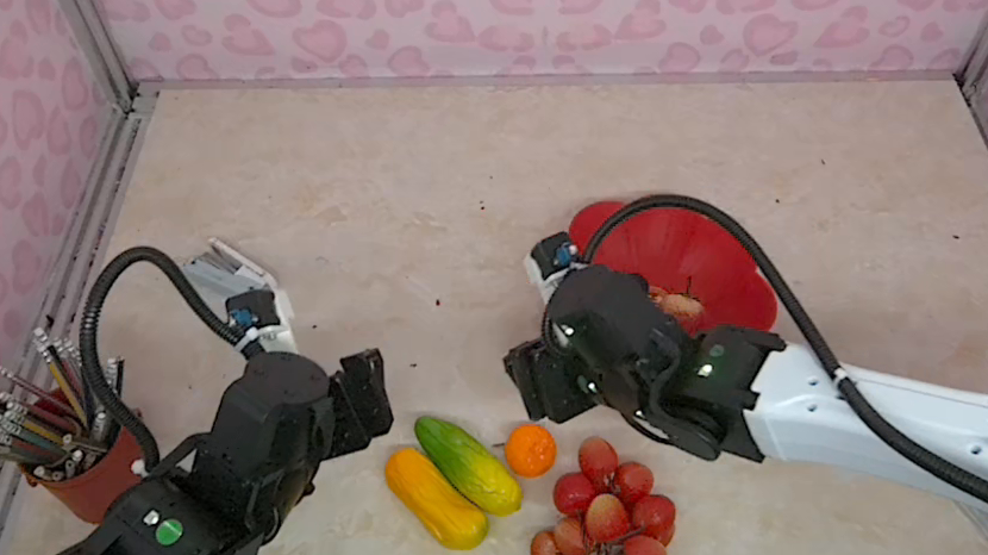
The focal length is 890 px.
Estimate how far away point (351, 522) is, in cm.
85.8
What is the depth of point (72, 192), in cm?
116.0
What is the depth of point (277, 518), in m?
0.60
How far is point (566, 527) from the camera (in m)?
0.79
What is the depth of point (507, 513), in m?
0.84
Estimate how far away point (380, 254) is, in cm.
106.4
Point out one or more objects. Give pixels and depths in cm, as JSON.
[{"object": "red lychee bunch fake fruit", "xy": [611, 528], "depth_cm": 76.6}]
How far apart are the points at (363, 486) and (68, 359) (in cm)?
30.3
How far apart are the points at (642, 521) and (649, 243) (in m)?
0.35
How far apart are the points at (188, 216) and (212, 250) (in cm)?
8.2
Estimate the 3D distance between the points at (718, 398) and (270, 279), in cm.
58.6
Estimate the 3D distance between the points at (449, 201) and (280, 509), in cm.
54.7
